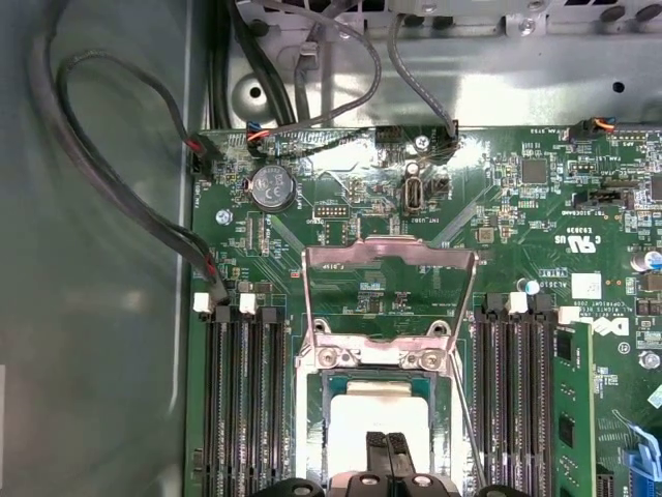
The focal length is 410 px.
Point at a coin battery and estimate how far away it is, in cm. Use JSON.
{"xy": [274, 186], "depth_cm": 19.2}
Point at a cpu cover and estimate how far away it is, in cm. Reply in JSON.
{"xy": [415, 249], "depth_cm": 14.0}
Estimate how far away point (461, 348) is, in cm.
18.6
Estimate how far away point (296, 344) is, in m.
0.192
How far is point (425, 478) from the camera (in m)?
0.106
